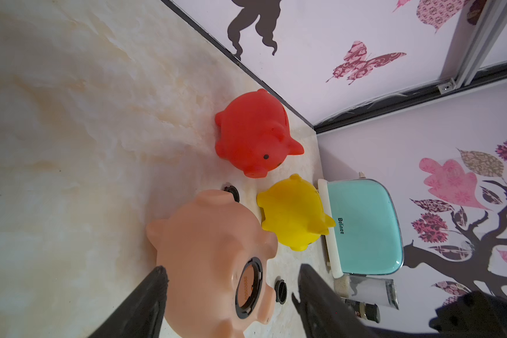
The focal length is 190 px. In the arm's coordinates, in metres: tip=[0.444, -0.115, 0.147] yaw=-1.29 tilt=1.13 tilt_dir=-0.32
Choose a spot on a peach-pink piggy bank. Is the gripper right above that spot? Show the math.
Peach-pink piggy bank: pixel (214, 244)
Where the gripper would land: (118, 264)
Offset right in the image ~ 0.029 m
Offset up in the image ~ 0.014 m
Image right, in the arm's axes = (cos(yaw), sin(yaw)) = (cos(-1.29), sin(-1.29)) = (0.277, -0.961)
Image up, in the arm's axes = (-sin(yaw), cos(yaw)) = (0.961, 0.277)
Move = offset right * image right + offset up * image up = 0.029 * (0.277, -0.961) + 0.014 * (0.961, 0.277) = (0.021, -0.024) m
New position = tip + move = (0.444, -0.115) + (0.021, -0.024) = (0.465, -0.139) m
Distance to move = sqrt(0.021**2 + (-0.024)**2) = 0.032 m
Lined up (within 0.02 m)? 0.032 >= 0.02, so no
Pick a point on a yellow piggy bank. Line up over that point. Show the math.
Yellow piggy bank: pixel (297, 219)
Where the gripper would land: (118, 264)
Offset right in the image ~ 0.234 m
Offset up in the image ~ 0.052 m
Image right, in the arm's axes = (cos(yaw), sin(yaw)) = (cos(-1.29), sin(-1.29)) = (0.277, -0.961)
Image up, in the arm's axes = (-sin(yaw), cos(yaw)) = (0.961, 0.277)
Move = offset right * image right + offset up * image up = 0.234 * (0.277, -0.961) + 0.052 * (0.961, 0.277) = (0.115, -0.210) m
New position = tip + move = (0.444, -0.115) + (0.115, -0.210) = (0.559, -0.325) m
Distance to move = sqrt(0.115**2 + (-0.210)**2) = 0.239 m
Lined up before the move (within 0.02 m)? 0.239 >= 0.02, so no
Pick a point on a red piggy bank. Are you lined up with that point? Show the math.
Red piggy bank: pixel (256, 143)
Where the gripper would land: (118, 264)
Offset right in the image ~ 0.112 m
Offset up in the image ~ 0.131 m
Image right, in the arm's axes = (cos(yaw), sin(yaw)) = (cos(-1.29), sin(-1.29)) = (0.277, -0.961)
Image up, in the arm's axes = (-sin(yaw), cos(yaw)) = (0.961, 0.277)
Move = offset right * image right + offset up * image up = 0.112 * (0.277, -0.961) + 0.131 * (0.961, 0.277) = (0.157, -0.071) m
New position = tip + move = (0.444, -0.115) + (0.157, -0.071) = (0.601, -0.186) m
Distance to move = sqrt(0.157**2 + (-0.071)**2) = 0.172 m
Lined up (within 0.02 m)? 0.172 >= 0.02, so no
